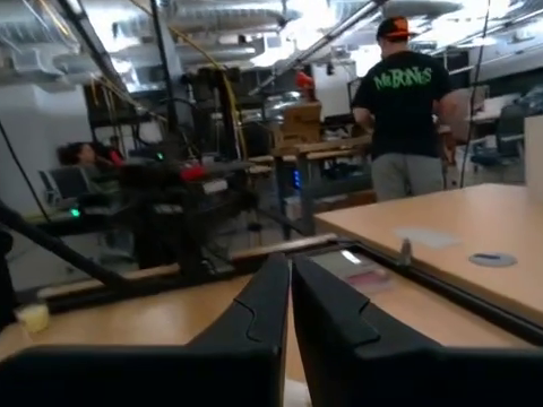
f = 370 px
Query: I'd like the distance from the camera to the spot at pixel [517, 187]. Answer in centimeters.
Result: 129.3 cm.
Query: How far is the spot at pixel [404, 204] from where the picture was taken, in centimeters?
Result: 125.7 cm.
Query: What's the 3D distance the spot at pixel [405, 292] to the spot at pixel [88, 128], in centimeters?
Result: 524.8 cm.
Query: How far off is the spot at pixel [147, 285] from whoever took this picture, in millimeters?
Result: 719 mm.
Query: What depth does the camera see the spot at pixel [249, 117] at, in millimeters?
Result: 5435 mm.
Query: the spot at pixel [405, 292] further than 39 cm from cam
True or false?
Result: True.
